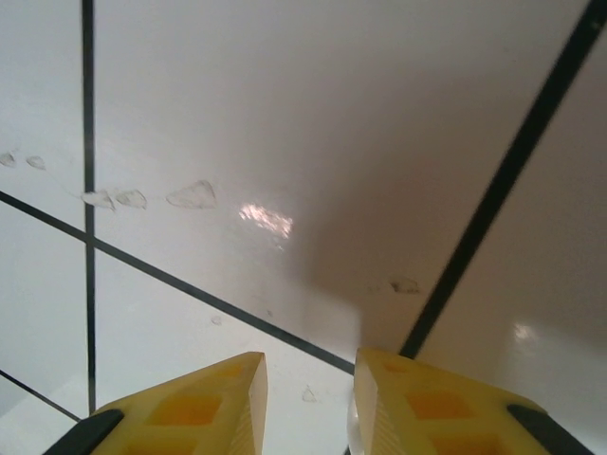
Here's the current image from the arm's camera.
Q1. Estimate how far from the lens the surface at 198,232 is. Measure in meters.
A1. 0.101 m.

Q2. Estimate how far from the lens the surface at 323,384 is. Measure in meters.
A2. 0.106 m.

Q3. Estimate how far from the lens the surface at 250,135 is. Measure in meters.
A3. 0.085 m.

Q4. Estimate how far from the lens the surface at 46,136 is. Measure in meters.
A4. 0.107 m.

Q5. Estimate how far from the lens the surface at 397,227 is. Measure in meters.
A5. 0.081 m.

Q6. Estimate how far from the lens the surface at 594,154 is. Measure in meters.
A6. 0.064 m.

